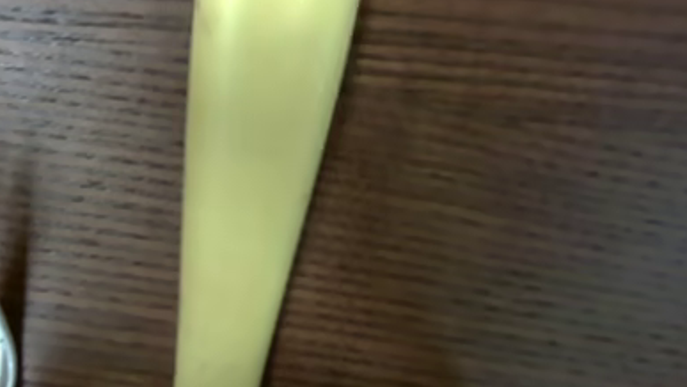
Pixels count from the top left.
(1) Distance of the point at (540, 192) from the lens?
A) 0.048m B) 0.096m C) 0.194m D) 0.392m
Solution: B
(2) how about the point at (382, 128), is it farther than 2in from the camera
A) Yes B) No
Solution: A
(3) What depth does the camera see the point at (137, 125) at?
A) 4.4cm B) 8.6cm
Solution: B
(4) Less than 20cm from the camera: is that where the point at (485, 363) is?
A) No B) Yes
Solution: B
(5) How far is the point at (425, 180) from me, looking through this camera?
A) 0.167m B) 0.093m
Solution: B
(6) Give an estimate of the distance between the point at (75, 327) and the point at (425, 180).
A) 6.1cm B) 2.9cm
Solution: A
